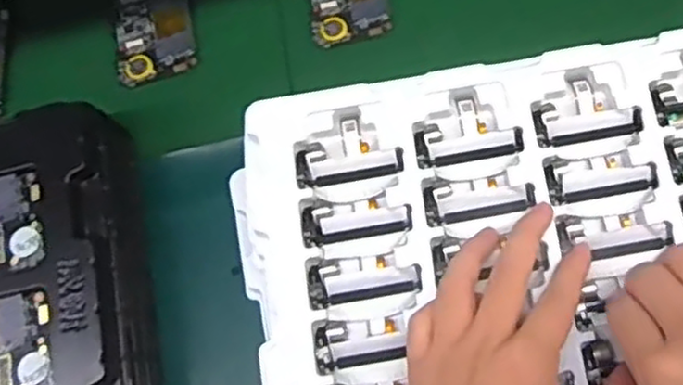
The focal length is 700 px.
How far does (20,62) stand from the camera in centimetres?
61.3

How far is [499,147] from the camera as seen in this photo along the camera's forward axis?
1.434ft

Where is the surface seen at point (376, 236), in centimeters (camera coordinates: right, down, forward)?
(2.5, 2.7, 44.6)

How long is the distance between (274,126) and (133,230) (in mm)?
143

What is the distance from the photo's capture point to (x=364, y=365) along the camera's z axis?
42.6 cm

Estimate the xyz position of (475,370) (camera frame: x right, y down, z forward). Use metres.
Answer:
(0.071, 0.092, 0.361)

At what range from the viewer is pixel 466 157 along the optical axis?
1.448ft

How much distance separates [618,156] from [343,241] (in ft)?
0.599

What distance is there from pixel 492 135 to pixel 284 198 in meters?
0.138

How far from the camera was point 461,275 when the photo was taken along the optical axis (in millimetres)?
400

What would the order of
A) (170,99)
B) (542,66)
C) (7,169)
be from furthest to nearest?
1. (170,99)
2. (7,169)
3. (542,66)

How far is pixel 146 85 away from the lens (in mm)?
581

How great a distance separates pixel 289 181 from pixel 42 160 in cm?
17.9

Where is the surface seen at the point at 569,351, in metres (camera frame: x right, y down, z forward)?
(0.133, 0.091, 0.393)

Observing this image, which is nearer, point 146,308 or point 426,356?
point 426,356

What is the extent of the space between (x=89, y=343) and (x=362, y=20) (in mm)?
303

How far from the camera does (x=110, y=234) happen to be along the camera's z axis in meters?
0.502

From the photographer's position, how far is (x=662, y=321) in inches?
13.19

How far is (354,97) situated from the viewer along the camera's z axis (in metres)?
0.456

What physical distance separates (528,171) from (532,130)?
0.027 metres

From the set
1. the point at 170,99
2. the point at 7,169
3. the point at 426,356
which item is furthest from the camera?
the point at 170,99

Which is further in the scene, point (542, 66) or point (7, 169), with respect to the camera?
point (7, 169)

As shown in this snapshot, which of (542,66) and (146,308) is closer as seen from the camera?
(542,66)
